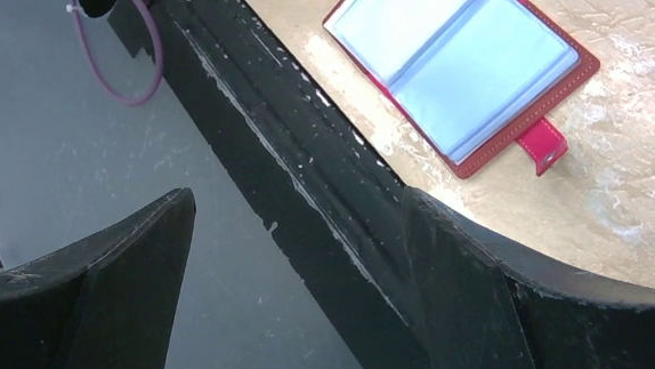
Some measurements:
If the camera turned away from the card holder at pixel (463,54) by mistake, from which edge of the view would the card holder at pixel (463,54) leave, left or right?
Right.

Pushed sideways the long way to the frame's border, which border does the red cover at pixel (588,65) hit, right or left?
Left.

